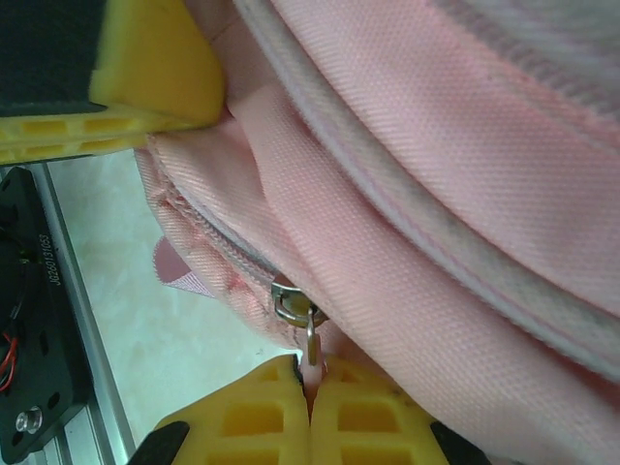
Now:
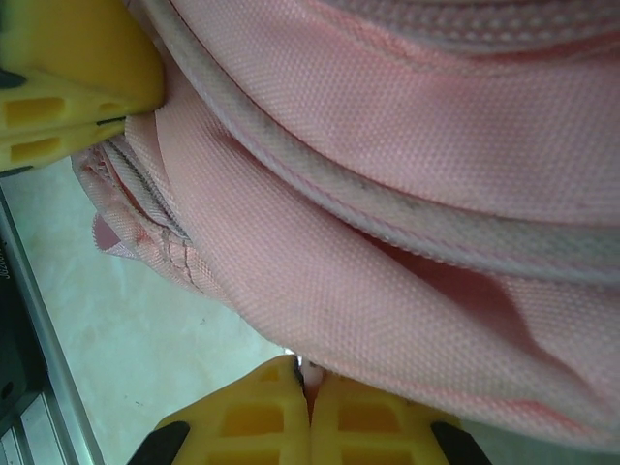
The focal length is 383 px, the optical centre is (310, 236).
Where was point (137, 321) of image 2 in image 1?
[188, 343]
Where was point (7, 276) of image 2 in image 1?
[57, 283]
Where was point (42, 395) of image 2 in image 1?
[86, 407]
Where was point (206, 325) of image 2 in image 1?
[263, 356]
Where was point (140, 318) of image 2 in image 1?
[193, 340]
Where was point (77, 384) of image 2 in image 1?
[122, 400]
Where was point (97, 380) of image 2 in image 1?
[144, 399]
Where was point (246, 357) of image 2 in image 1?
hidden
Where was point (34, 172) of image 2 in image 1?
[89, 180]
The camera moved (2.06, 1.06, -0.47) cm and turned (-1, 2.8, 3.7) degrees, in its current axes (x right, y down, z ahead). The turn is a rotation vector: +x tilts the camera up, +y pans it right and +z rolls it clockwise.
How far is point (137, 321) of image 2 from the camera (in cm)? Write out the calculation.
In image 1: (188, 343)
Lens distortion: small
With the camera's turn undone = (188, 343) rotated by (1, -2.8, -3.7) degrees = (175, 346)
Shift in x = 175 − 137 = 38 px
Pixels from centre = 175 − 310 = -135 px
Depth = (focal length × move right − pixels from centre × move ahead) / shift = (383 × 2.06 − (-135) × (-0.47)) / 38 = (788.98 − 63.45) / 38 = 725.53 / 38 = 19.1 cm
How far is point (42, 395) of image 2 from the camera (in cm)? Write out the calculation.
In image 1: (86, 407)
Lens distortion: small
With the camera's turn undone = (86, 407) rotated by (1, -2.8, -3.7) degrees = (74, 419)
Shift in x = 74 − 42 = 32 px
Pixels from centre = 74 − 310 = -236 px
Depth = (focal length × move right − pixels from centre × move ahead) / shift = (383 × 2.06 − (-236) × (-0.47)) / 32 = (788.98 − 110.92) / 32 = 678.06 / 32 = 21.2 cm
